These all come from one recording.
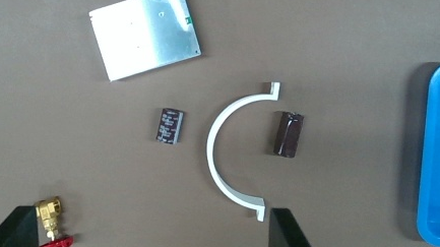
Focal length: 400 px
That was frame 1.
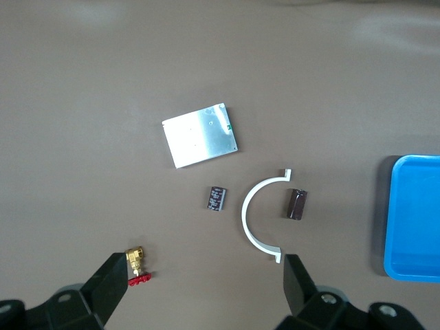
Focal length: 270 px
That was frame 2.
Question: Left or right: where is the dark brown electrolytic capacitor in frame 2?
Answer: right

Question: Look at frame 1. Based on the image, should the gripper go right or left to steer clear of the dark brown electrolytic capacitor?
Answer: left

